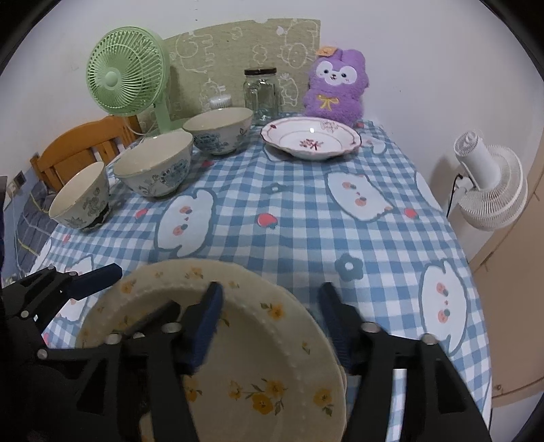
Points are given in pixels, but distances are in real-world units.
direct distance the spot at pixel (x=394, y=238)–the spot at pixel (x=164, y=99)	528 millimeters
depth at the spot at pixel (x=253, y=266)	196 millimeters
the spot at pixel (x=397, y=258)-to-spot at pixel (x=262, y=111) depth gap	216 millimeters
